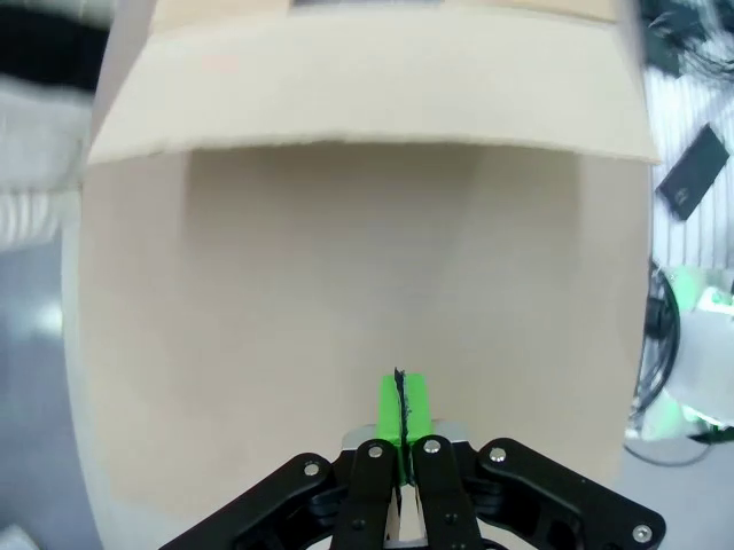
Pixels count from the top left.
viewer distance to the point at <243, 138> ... 205 mm
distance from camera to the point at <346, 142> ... 353 mm
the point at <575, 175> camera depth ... 327 mm
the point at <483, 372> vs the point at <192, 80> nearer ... the point at <192, 80>
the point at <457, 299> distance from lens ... 348 mm
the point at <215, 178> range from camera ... 373 mm
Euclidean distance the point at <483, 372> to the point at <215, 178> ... 306 mm
